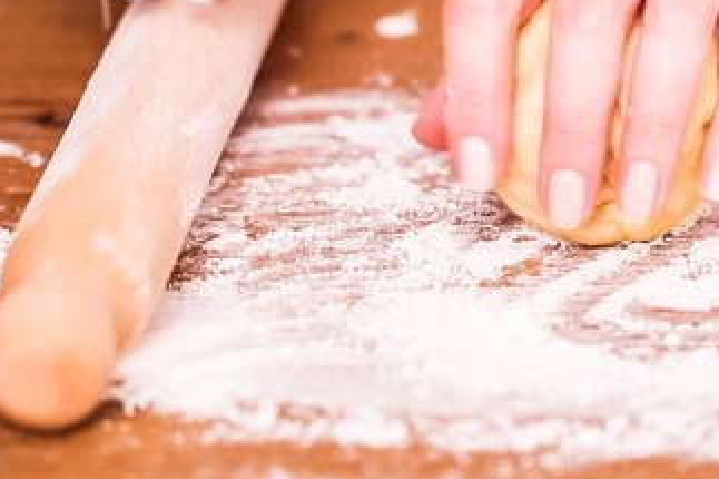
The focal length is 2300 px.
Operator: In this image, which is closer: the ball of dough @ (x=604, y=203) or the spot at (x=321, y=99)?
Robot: the ball of dough @ (x=604, y=203)
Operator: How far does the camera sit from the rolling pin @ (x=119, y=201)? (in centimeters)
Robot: ~71.1 cm
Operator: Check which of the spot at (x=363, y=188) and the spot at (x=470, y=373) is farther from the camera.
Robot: the spot at (x=363, y=188)
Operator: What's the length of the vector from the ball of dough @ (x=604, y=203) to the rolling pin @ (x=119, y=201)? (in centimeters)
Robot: ~15.5 cm
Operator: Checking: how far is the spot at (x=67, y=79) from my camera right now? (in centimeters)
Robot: ~87.8 cm
